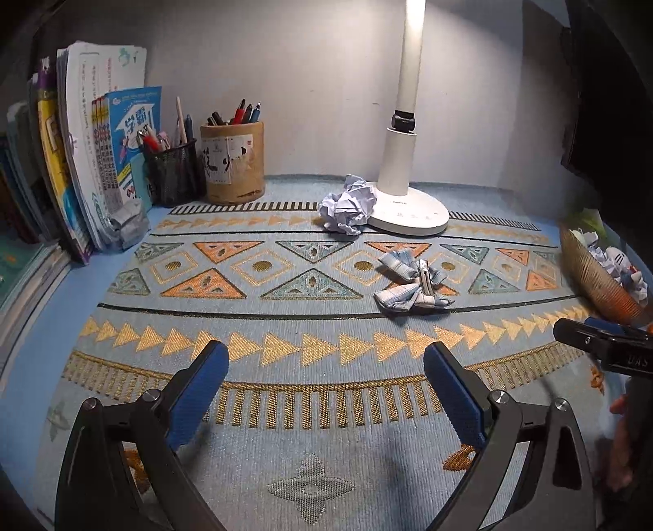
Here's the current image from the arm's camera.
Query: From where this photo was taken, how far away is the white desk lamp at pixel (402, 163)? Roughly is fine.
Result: Along the camera's viewing axis, the white desk lamp at pixel (402, 163) is 33 cm out.
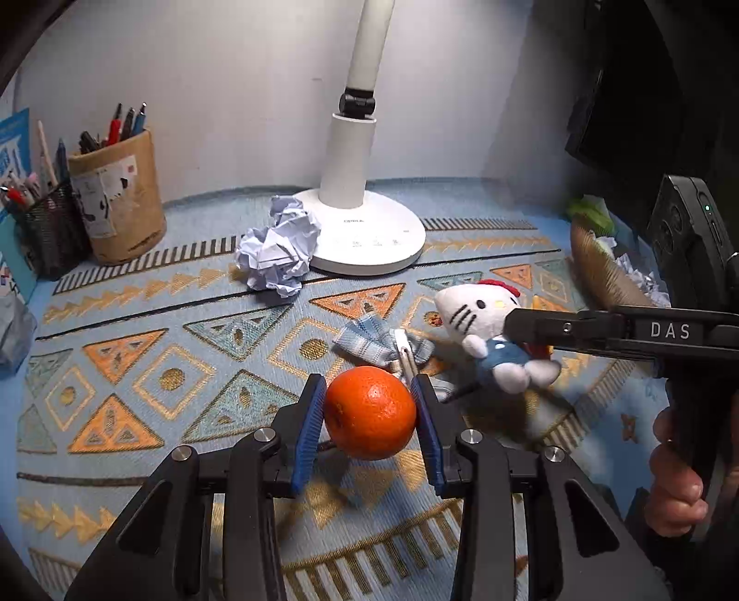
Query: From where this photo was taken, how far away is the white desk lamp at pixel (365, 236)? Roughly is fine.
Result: Along the camera's viewing axis, the white desk lamp at pixel (365, 236) is 26 cm out.
